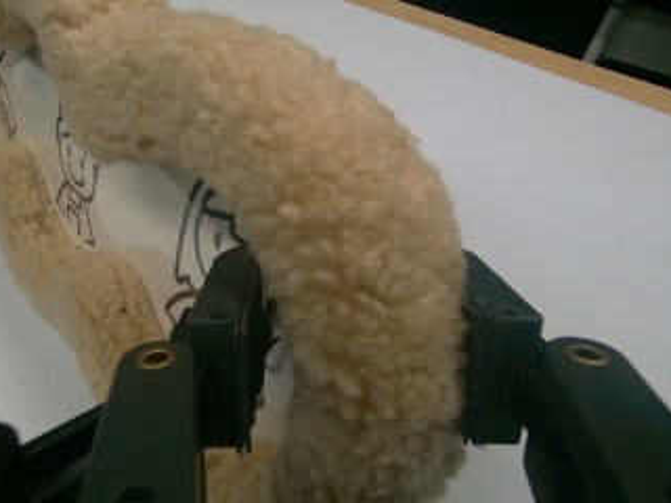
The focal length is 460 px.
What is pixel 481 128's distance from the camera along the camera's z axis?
0.311m

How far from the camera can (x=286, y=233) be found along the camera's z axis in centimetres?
7.3

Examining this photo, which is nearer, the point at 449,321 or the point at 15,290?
the point at 449,321

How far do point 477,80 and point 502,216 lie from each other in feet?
0.514

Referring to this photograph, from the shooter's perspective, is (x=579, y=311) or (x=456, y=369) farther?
(x=579, y=311)

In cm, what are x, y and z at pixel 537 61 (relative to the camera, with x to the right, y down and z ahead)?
(17.9, -16.9, 41.7)

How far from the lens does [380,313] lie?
0.238 ft

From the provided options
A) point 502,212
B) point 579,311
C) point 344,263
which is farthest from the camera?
point 502,212

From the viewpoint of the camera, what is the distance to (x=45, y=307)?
156 millimetres

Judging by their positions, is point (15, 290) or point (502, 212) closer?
point (15, 290)

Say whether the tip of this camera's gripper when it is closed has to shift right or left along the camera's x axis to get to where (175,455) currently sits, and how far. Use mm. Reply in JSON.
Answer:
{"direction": "left", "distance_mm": 18}

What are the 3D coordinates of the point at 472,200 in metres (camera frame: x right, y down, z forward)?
(0.075, -0.028, 0.258)

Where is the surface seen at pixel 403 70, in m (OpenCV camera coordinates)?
(0.052, -0.140, 0.356)

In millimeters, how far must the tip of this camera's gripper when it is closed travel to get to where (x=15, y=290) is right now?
150

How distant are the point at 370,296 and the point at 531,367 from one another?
27 mm

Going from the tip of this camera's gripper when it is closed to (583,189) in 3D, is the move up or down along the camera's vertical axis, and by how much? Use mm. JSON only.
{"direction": "up", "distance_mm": 43}

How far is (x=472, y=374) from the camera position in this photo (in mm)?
77

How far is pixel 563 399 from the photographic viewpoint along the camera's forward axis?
0.063m

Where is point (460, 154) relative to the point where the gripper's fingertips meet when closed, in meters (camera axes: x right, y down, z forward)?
(0.076, -0.067, 0.175)

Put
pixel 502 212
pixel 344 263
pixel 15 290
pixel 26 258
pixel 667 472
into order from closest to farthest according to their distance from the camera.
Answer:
pixel 667 472 → pixel 344 263 → pixel 26 258 → pixel 15 290 → pixel 502 212

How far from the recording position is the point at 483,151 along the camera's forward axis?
29.3 cm

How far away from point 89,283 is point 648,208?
0.959 ft

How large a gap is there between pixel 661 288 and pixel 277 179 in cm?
23.1

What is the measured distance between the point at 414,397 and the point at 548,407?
0.019m

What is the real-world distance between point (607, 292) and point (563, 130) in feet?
0.472

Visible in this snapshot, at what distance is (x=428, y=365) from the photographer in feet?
0.246

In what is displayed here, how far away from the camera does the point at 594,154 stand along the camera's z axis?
0.308 metres
